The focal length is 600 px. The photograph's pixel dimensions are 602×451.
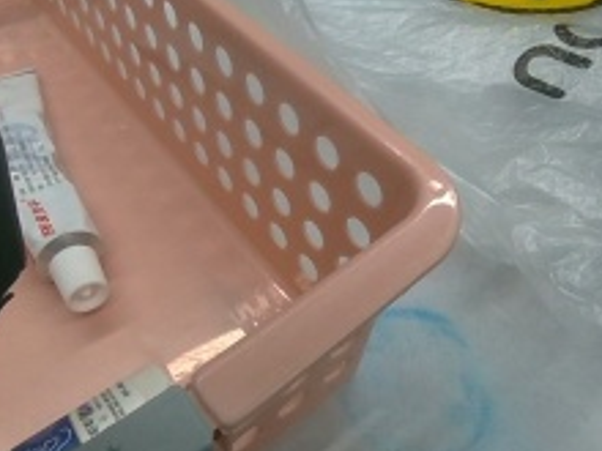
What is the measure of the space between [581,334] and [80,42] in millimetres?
233

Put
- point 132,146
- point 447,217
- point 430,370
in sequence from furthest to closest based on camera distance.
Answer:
point 132,146
point 430,370
point 447,217

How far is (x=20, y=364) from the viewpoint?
0.178 meters

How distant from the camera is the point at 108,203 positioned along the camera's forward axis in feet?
0.713

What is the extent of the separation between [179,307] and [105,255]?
34mm

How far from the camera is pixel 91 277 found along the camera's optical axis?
0.585ft

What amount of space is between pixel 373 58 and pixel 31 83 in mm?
155

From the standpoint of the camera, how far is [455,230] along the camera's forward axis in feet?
0.375

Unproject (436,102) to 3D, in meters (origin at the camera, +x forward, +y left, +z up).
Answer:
(0.264, -0.060, 0.055)

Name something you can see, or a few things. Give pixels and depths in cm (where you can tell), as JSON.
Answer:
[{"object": "faint blue ring", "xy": [422, 386]}, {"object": "small tube", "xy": [42, 192], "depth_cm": 19.7}]

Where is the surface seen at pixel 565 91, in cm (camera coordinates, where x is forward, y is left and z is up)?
(26.9, -12.0, 6.1)

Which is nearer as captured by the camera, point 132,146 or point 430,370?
point 430,370

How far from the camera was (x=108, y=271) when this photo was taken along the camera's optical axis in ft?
0.655

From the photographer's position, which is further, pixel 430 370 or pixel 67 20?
pixel 67 20

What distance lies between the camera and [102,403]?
0.143 meters

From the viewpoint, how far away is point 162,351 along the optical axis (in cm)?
18.3

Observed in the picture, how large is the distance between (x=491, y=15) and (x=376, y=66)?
77mm

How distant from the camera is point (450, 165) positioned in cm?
24.1
